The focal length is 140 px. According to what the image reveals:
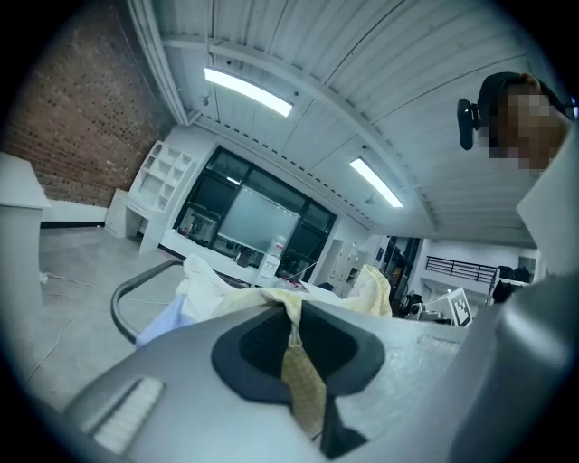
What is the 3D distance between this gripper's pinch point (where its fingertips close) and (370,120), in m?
2.01

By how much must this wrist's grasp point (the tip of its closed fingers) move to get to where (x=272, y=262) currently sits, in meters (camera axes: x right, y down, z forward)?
(-0.372, 0.523, 2.565)

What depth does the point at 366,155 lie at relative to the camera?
1.76m

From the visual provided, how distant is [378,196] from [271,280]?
2845 millimetres

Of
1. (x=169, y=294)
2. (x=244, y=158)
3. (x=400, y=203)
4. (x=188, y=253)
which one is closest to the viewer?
(x=169, y=294)

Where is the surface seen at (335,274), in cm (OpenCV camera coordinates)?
(103.6, 95.1, 303.7)

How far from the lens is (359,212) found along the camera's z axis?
363.8 cm

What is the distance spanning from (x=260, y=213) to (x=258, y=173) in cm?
102.0

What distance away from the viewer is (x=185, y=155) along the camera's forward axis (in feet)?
6.44

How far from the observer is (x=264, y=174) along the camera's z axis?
10.403 feet

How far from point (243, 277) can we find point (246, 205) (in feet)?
5.26

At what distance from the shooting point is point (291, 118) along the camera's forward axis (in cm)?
167.0

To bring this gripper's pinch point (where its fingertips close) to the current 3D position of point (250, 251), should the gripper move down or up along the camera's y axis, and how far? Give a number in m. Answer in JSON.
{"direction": "down", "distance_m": 0.338}

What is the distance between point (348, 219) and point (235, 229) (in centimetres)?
296.7

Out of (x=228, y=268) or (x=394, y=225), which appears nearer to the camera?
(x=228, y=268)

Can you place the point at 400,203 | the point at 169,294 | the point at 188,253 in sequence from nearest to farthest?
the point at 169,294 < the point at 400,203 < the point at 188,253

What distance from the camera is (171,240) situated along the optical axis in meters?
2.19

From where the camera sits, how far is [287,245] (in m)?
3.41

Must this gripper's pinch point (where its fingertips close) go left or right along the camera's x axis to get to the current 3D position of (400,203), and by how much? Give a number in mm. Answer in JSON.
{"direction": "right", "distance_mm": 1737}

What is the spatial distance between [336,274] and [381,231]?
1993 millimetres

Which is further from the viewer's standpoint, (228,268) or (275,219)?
(275,219)

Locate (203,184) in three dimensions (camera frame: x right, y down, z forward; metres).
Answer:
(-1.991, -1.117, 2.678)

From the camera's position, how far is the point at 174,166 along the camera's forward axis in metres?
1.89

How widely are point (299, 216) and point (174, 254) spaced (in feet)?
9.78

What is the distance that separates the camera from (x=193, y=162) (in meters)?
2.04

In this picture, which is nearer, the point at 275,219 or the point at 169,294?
the point at 169,294

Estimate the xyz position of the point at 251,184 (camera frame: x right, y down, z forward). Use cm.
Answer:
(-93.6, -120.4, 309.1)
